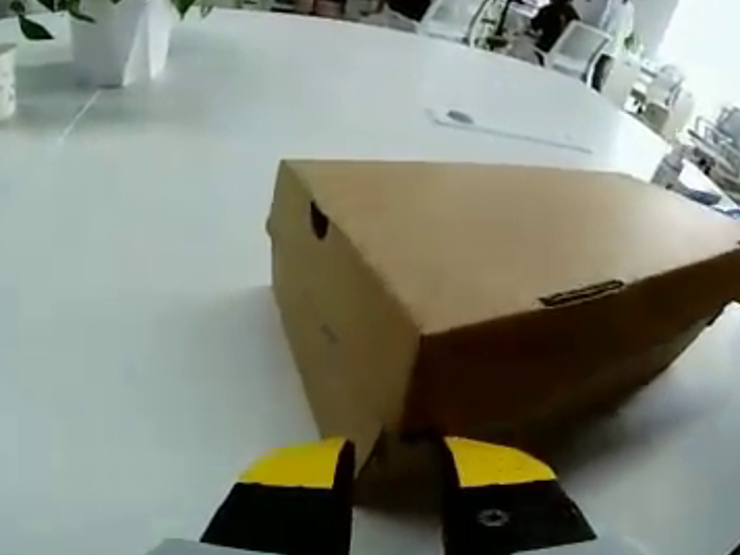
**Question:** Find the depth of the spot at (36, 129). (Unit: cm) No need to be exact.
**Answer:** 35 cm.

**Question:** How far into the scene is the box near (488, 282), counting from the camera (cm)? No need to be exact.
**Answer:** 13 cm, roughly.

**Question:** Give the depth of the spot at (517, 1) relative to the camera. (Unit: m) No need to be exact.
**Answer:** 3.29 m, roughly.

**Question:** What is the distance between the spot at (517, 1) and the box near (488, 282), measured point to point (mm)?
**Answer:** Around 4268 mm.

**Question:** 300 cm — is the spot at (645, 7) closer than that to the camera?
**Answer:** No

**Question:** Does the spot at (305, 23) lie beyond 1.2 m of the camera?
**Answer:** No

